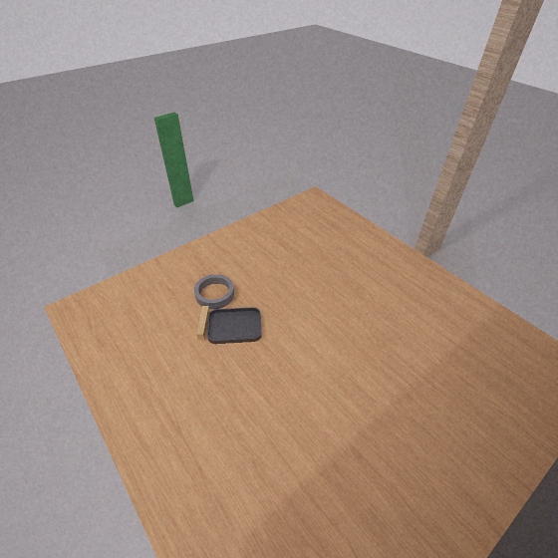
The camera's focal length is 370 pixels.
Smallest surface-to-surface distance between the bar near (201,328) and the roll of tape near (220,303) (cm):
0.8
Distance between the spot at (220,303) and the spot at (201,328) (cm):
8.6
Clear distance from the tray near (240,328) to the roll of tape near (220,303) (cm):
1.1
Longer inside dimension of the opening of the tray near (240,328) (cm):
11.8
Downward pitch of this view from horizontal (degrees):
46
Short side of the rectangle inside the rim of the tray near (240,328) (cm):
8.6
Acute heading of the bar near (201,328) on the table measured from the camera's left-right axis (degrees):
89
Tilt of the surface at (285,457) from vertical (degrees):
90
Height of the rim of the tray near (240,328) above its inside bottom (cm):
1.0
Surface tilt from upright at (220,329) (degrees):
90
